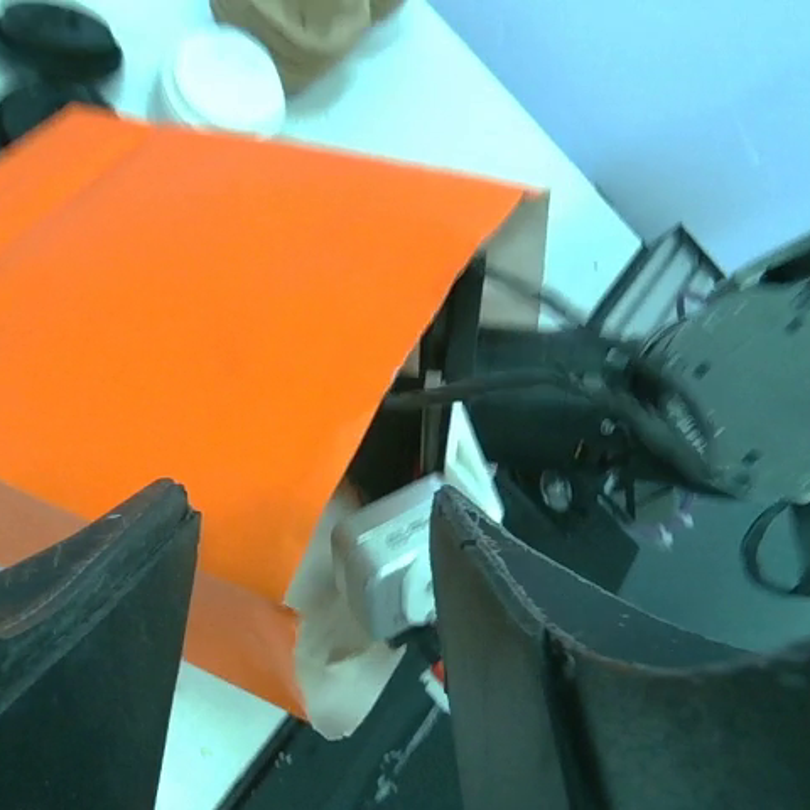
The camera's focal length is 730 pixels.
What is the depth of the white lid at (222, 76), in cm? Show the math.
True span ≈ 7.7 cm
Opposite edges: (171, 68), (281, 86)
Apparent span = √((281 - 171)² + (86 - 68)²) = 111 px
Distance from the camera = focal length · true span / apparent span = 730 · 7.7 / 111 = 50.6 cm
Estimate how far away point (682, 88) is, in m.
0.694
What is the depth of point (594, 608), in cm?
8.3
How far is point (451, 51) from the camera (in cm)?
72.0
